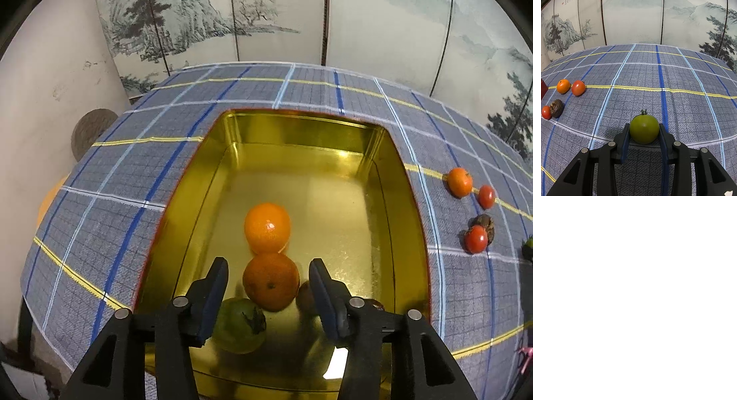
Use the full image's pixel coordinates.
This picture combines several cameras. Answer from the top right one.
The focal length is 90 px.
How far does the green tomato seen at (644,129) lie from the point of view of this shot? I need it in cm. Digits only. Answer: 9.4
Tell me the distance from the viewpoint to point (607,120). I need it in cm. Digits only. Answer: 13.5
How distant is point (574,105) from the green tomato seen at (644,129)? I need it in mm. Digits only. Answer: 152
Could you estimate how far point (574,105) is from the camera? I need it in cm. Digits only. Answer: 15.7
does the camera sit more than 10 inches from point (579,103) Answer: No.
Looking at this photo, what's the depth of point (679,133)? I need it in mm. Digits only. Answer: 115
